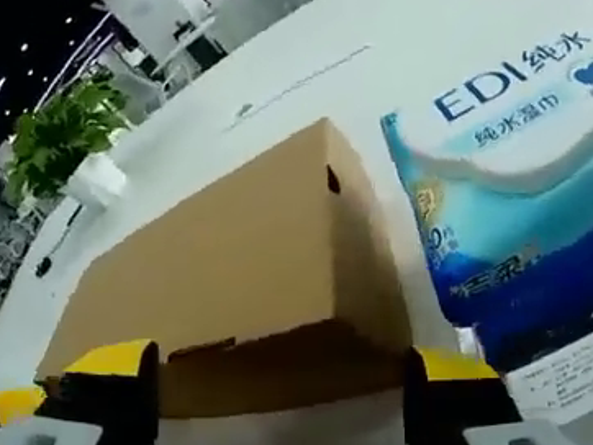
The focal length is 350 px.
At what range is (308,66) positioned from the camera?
56.3 centimetres

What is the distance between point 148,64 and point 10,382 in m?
5.668

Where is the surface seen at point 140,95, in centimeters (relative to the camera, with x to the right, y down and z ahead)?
(-129.9, -105.2, 253.5)

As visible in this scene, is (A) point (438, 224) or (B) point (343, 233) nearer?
(A) point (438, 224)

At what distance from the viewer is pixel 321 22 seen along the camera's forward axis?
27.86 inches

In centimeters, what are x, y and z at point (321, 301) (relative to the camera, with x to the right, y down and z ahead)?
(0.9, 2.7, 11.5)

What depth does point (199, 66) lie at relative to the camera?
14.143ft

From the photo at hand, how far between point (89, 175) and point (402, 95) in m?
0.727

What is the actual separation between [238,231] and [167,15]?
556.0 centimetres

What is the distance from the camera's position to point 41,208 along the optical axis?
4.550 metres

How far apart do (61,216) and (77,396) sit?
150.5 centimetres

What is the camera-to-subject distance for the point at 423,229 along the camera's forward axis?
0.369 ft

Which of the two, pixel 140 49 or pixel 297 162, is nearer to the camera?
pixel 297 162

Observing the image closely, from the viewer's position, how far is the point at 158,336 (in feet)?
0.527

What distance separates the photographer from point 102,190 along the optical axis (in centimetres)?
76.5

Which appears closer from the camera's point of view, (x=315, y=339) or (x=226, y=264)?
(x=315, y=339)

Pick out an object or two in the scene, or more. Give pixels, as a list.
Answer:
- wipes pack (570, 190)

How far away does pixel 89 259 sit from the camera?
0.647 m
